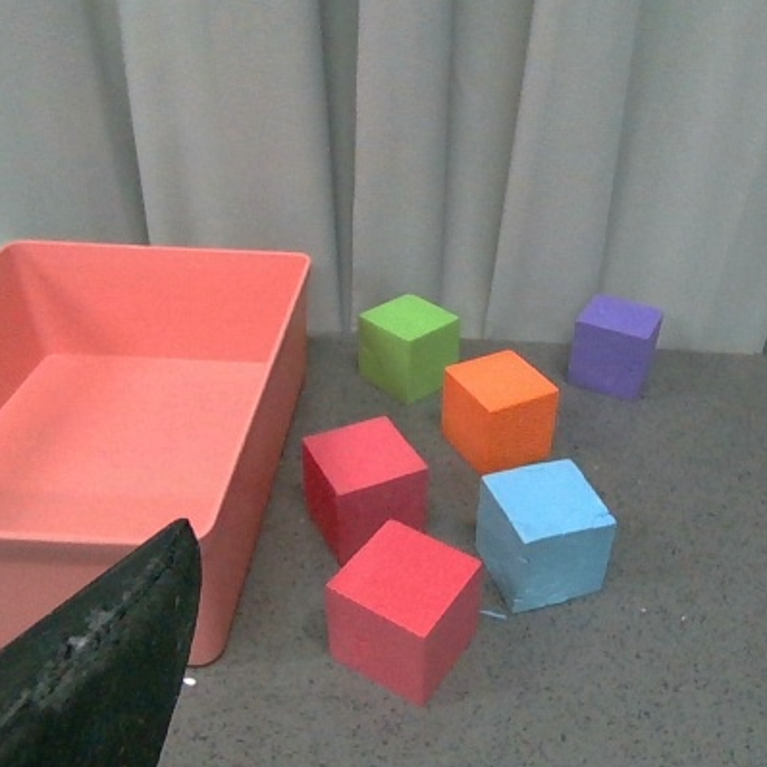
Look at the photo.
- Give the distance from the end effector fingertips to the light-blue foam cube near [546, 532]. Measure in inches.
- roughly 13.0 inches
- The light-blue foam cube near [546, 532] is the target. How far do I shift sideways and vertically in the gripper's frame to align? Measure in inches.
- Go 1.8 inches right and 8.0 inches down.
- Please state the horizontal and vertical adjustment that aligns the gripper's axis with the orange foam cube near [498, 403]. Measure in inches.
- You'd move 1.1 inches right and 7.7 inches down.
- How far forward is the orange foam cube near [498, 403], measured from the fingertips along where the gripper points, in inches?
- 15.1 inches from the fingertips.
